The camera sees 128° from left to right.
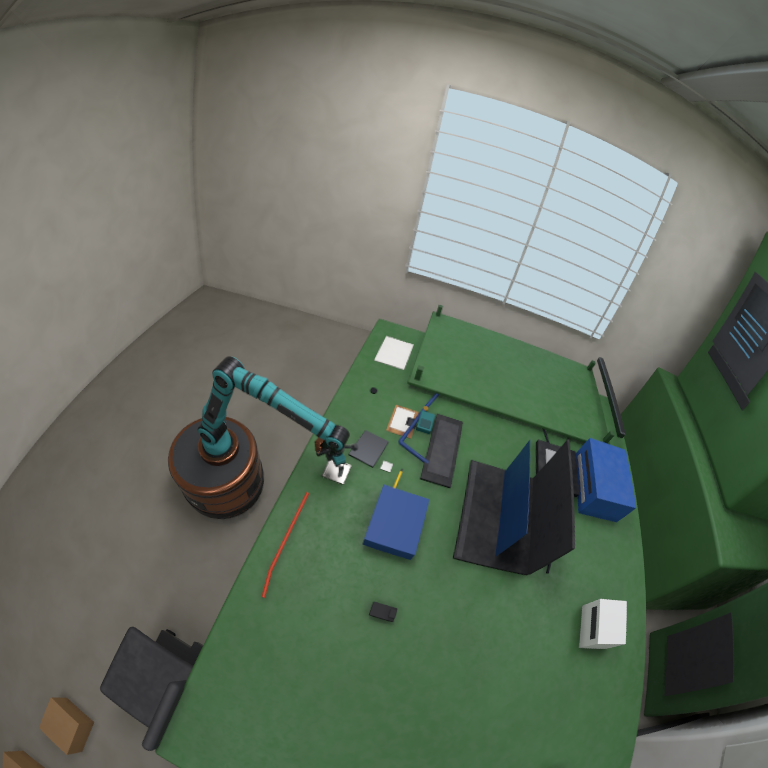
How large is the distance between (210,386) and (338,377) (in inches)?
46.77

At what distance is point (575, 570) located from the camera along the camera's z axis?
1353 mm

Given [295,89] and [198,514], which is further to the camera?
[295,89]

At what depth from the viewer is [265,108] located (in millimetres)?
2323

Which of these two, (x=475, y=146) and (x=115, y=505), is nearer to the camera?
(x=115, y=505)

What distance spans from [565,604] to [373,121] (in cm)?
350.2

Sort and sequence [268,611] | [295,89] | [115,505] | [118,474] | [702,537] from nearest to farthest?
[268,611] < [702,537] < [115,505] < [118,474] < [295,89]

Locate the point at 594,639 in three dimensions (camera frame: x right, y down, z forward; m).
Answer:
(0.916, 1.111, 0.999)

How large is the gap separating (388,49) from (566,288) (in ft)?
8.382

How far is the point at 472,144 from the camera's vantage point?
2.149m

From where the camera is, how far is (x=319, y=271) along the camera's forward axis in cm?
340.4

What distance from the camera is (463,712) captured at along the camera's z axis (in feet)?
2.844

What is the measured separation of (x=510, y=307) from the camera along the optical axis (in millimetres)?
3063

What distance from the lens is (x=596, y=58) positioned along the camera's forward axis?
4.474 ft

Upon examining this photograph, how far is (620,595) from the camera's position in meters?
1.246

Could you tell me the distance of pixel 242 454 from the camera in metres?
1.932

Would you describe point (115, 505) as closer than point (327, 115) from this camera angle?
Yes

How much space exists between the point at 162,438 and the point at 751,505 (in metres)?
4.593

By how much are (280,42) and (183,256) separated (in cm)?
258.7

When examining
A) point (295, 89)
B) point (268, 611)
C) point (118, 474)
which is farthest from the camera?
point (295, 89)

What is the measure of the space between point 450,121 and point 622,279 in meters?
1.969

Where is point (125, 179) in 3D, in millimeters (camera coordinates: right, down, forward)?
(-2364, -1870, 2111)

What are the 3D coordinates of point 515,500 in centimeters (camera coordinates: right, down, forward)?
(58.0, 51.4, 138.0)
